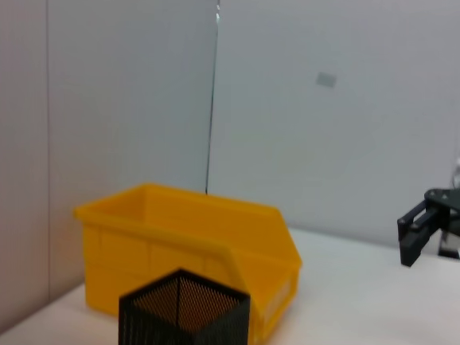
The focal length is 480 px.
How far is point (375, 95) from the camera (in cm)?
77.4
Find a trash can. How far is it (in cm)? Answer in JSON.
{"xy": [190, 237], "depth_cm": 46.5}
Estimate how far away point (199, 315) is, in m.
0.400
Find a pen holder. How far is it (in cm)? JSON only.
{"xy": [183, 313], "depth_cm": 40.9}
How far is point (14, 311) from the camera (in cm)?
52.6
